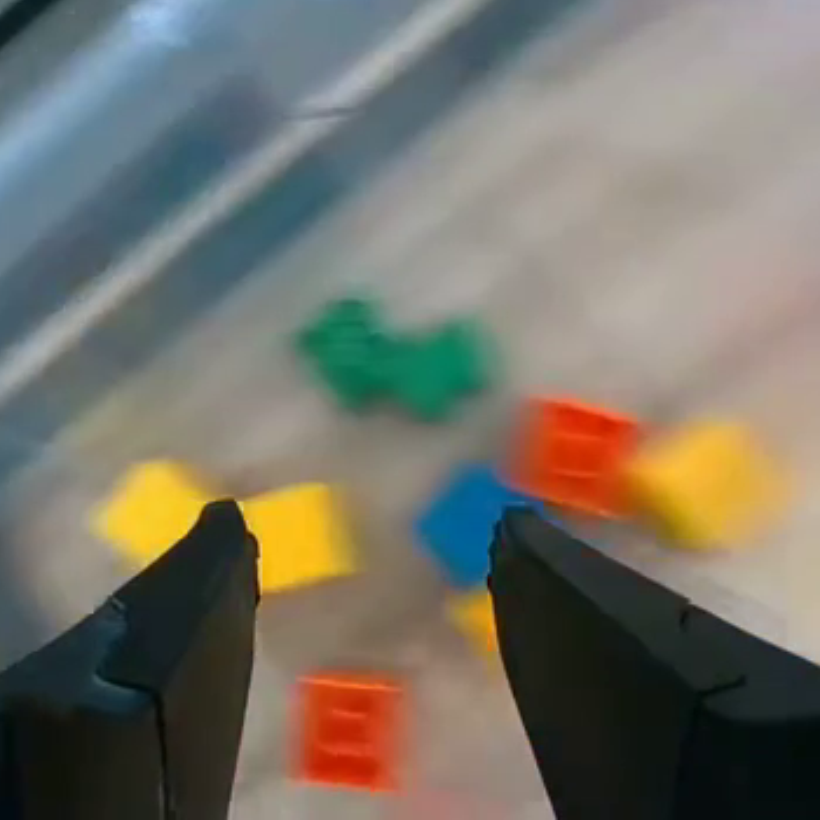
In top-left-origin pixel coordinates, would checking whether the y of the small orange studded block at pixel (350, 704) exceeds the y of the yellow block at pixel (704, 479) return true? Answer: yes
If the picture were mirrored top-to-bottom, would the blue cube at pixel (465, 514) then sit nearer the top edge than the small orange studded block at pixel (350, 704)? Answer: no
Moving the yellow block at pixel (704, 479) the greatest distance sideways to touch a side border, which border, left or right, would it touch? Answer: left
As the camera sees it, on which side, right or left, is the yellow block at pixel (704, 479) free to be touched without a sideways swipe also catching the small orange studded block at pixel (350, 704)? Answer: right
